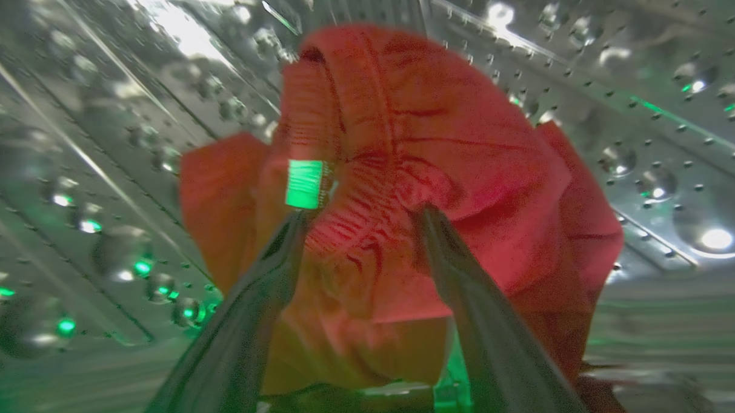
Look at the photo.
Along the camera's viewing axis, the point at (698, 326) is 378mm out.
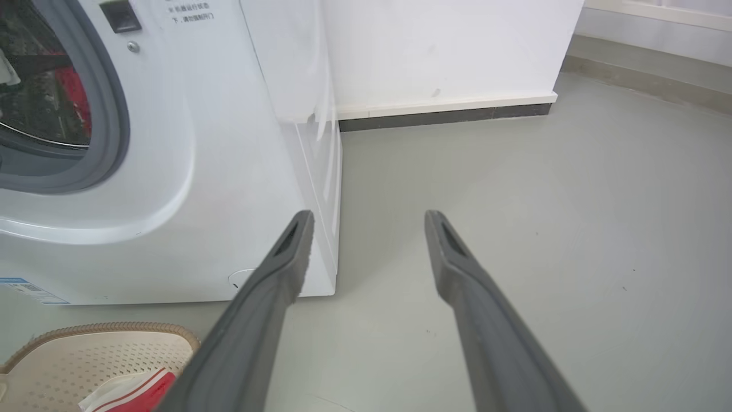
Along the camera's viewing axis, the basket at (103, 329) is 378mm out.
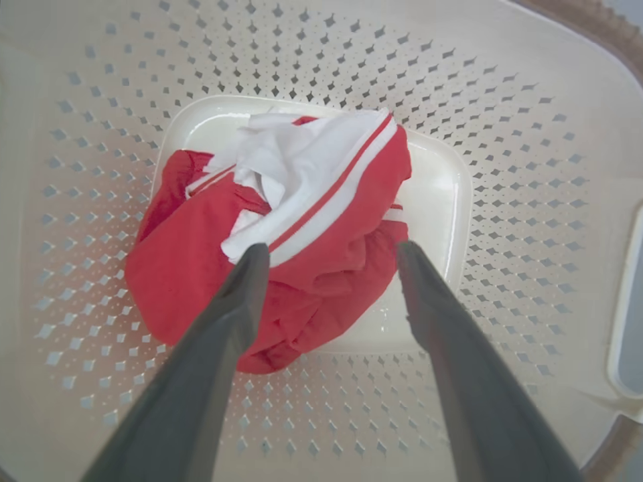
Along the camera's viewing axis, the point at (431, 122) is 236mm out.
